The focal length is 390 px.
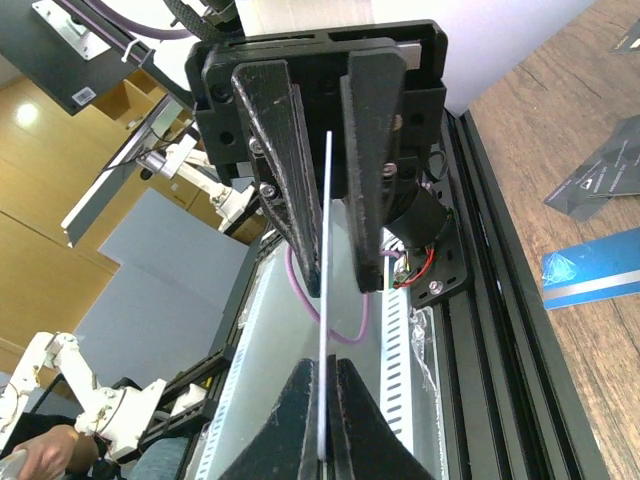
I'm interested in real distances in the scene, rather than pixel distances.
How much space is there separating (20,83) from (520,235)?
4185 mm

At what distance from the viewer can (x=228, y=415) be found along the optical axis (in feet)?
2.005

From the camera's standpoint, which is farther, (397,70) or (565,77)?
(565,77)

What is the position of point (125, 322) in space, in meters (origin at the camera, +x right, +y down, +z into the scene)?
(-1.623, 0.696, 3.267)

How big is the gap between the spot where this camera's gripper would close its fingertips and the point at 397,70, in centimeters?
9.9

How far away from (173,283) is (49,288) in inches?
37.20

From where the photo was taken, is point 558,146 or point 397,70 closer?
point 397,70

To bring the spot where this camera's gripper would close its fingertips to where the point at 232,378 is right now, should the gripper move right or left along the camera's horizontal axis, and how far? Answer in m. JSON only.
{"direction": "left", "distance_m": 0.151}

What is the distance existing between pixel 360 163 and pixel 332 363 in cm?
5.7

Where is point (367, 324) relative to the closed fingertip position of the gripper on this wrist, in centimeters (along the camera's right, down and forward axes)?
(5.7, 6.5, 36.5)

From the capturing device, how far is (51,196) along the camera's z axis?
3217 millimetres

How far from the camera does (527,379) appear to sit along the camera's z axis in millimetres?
282

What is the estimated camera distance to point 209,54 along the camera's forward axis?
0.147 m

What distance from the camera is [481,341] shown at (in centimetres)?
33.1

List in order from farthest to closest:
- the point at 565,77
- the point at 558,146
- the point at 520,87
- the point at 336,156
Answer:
1. the point at 520,87
2. the point at 565,77
3. the point at 558,146
4. the point at 336,156

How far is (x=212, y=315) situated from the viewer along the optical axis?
3.588m

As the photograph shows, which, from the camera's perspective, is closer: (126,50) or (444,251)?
(444,251)

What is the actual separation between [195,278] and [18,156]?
68.29 inches

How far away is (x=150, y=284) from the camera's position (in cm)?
342.6

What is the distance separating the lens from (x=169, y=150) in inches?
33.94

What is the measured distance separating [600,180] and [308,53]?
308mm

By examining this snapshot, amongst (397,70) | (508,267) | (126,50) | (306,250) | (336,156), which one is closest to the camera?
(306,250)

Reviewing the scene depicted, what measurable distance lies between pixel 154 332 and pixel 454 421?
346.9 cm

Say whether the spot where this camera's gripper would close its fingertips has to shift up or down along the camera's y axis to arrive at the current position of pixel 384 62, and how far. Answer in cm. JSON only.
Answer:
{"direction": "up", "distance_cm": 9.4}

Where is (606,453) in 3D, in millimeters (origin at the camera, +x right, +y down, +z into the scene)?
(164, 122, 221)

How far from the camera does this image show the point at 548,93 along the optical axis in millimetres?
453

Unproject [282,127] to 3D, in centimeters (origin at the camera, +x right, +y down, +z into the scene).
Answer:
(-1.1, -3.4, 11.9)
